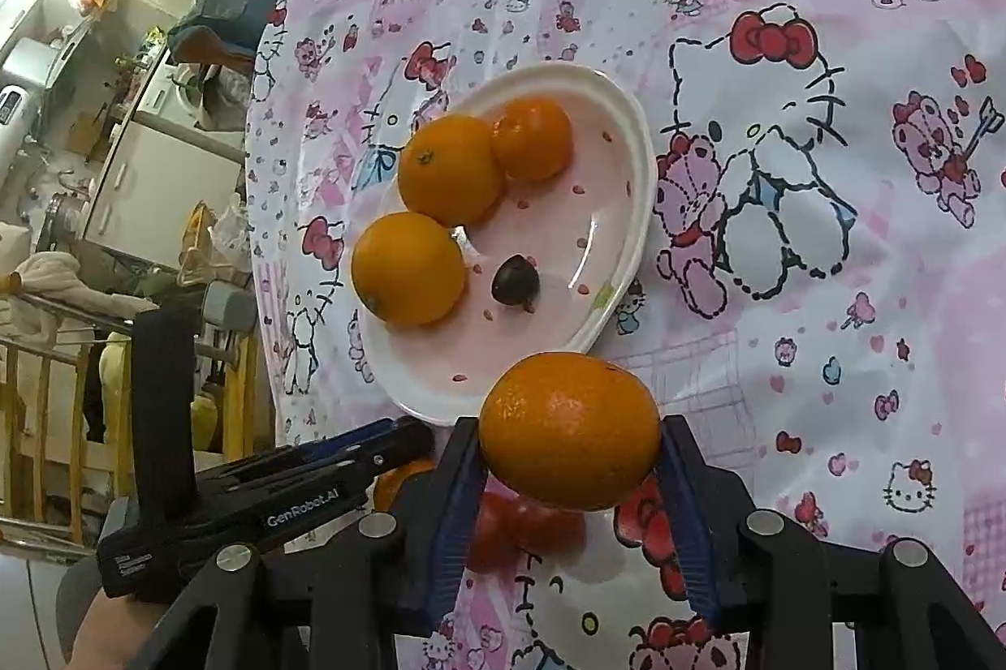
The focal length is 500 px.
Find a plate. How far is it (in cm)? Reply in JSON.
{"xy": [429, 405], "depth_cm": 23.0}
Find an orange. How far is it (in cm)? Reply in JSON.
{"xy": [572, 430], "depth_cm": 9.8}
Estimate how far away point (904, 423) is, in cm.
13.0
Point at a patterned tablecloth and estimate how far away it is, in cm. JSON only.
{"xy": [917, 170], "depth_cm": 15.0}
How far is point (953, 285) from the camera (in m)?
0.14
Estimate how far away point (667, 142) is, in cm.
21.5
